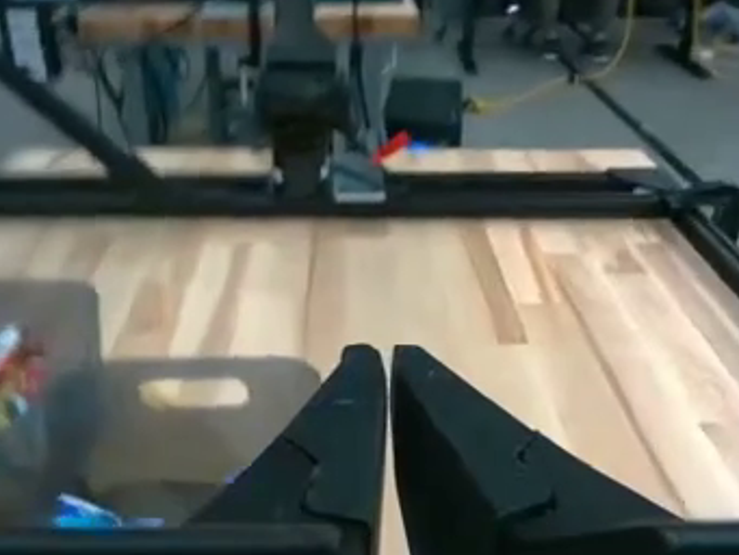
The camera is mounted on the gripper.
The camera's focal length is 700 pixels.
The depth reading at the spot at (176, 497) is 0.383 m.
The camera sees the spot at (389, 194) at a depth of 0.706 m.
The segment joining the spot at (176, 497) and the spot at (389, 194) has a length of 0.402 m.
